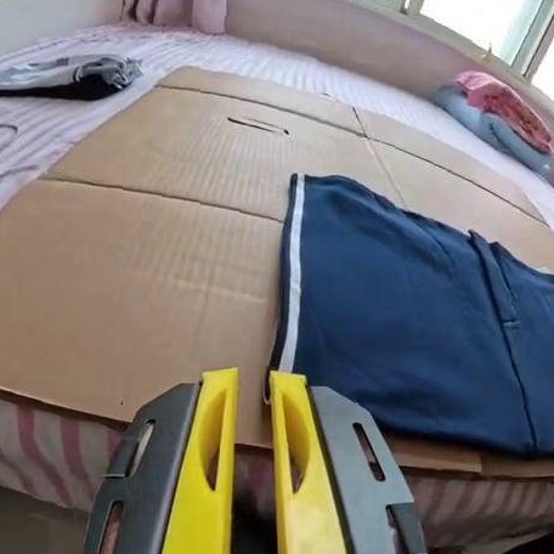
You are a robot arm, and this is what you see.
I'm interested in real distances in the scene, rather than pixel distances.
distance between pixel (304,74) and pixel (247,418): 200.8 cm
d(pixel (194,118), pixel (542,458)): 100.1 cm
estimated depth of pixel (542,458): 37.0 cm
